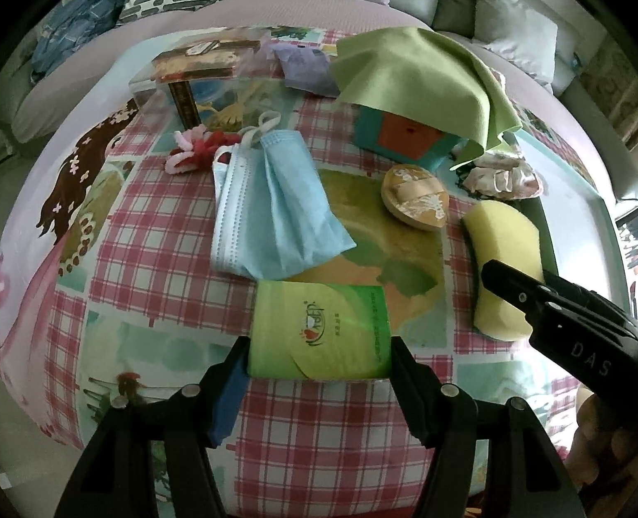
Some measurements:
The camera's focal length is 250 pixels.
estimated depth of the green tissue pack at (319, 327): 10.5 centimetres
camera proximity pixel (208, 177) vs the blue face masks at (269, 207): The blue face masks at (269, 207)
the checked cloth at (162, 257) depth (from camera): 13.6 centimetres
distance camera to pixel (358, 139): 18.0 centimetres
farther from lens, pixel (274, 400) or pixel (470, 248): Pixel (470, 248)
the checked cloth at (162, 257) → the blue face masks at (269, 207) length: 7.5 centimetres
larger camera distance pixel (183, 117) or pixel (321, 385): Pixel (183, 117)
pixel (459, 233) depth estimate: 17.0 centimetres
